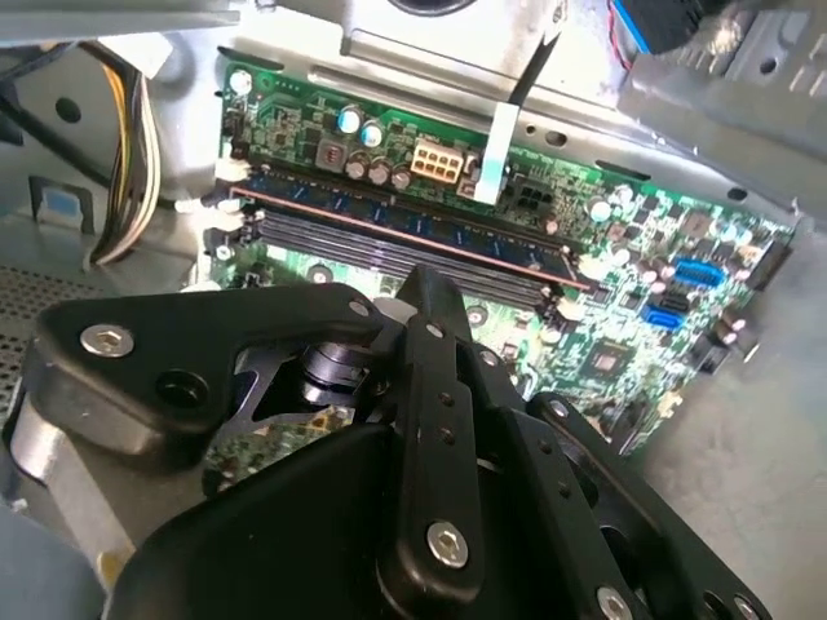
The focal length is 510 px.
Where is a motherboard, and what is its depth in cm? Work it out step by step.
Location: (610, 283)
Edge pixels: (233, 186), (752, 353)
Apparent span = √((752 - 233)² + (353 - 186)²) = 545 px
Actual span ≈ 23.4 cm
Distance from the camera = focal length · actual span / apparent span = 510 · 23.4 / 545 = 21.9 cm
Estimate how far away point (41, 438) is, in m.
0.068
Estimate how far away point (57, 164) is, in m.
0.219
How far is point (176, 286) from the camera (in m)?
0.220
